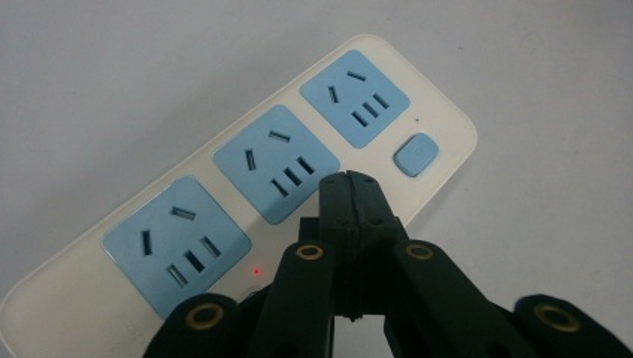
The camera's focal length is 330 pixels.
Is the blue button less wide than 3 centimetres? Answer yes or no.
Yes
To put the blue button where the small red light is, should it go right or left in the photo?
Left
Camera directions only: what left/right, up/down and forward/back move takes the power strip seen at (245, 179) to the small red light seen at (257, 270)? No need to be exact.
1 centimetre right / 3 centimetres down / 1 centimetre back
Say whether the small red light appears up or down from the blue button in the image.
Down
